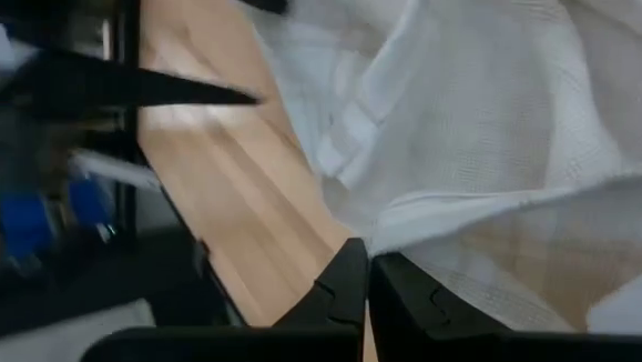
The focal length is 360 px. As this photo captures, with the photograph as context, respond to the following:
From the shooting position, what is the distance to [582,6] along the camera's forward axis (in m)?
0.138

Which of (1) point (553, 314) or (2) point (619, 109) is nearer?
(2) point (619, 109)

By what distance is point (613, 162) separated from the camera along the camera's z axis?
0.138m

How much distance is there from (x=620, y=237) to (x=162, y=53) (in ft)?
1.596

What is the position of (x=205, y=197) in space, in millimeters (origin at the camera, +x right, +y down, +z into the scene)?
(-136, 19, 431)

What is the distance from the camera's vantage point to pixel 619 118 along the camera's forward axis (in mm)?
136

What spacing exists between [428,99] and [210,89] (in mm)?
108

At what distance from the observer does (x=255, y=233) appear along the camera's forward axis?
35.5 centimetres

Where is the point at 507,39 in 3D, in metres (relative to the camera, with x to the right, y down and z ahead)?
(0.083, -0.063, 0.156)

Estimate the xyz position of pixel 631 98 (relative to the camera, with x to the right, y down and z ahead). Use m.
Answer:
(0.119, -0.032, 0.133)

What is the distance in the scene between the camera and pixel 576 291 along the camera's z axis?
0.157 m

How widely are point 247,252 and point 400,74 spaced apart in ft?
0.841

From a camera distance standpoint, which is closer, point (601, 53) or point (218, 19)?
point (601, 53)

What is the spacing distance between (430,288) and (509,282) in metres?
0.130

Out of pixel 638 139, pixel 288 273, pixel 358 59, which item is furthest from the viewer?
pixel 288 273

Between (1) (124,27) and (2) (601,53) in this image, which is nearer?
(2) (601,53)

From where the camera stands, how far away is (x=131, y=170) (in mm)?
555

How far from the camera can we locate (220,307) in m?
0.453

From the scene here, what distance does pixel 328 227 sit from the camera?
26.9 cm

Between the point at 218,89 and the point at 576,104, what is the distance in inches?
6.09

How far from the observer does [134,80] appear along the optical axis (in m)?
0.153

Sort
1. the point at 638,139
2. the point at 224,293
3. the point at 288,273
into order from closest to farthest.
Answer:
the point at 638,139, the point at 288,273, the point at 224,293

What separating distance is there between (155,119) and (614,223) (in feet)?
1.727
